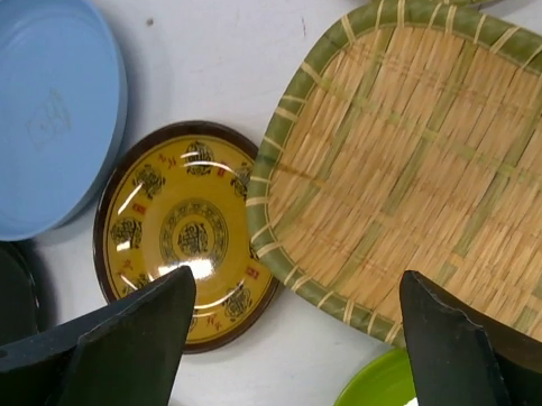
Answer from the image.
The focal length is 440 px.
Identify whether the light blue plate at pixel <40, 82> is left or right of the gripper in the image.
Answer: Left.
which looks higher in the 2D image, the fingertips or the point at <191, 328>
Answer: The fingertips.
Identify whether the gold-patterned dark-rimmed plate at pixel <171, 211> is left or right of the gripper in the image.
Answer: Left.
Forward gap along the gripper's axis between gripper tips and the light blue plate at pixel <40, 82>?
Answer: 244mm.
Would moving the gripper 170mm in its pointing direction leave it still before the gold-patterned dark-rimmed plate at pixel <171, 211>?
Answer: No.
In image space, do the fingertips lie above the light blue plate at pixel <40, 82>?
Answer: No.
